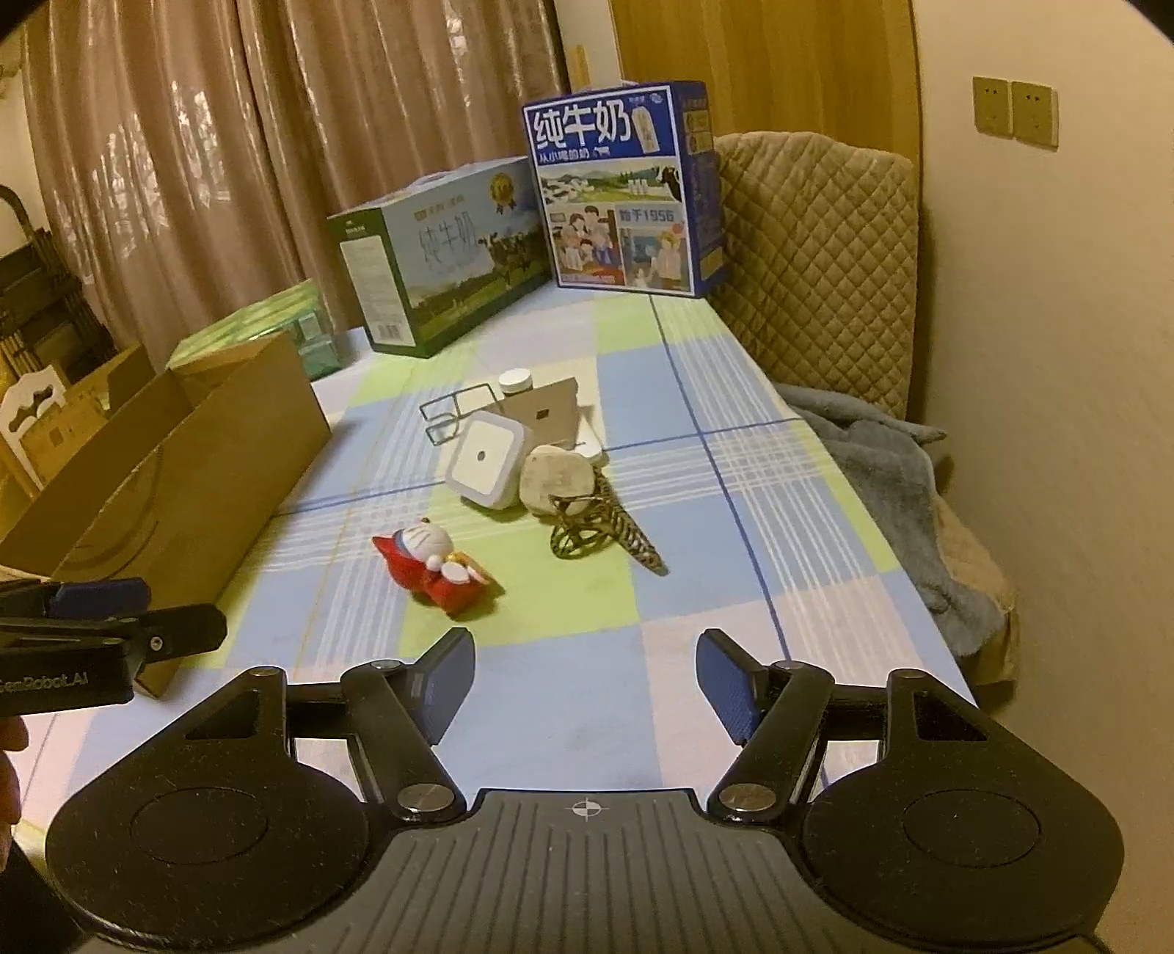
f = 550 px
Question: Which one is farther, camera-wise: the red toy at (422, 558) or the cardboard box at (625, 164)?
Answer: The cardboard box.

Question: Width of the red toy at (422, 558) please. Give it in cm.
Answer: Roughly 4.3 cm.

Question: I'd like the real length of the red toy at (422, 558), please. Give it in cm.
Answer: Roughly 6.4 cm.

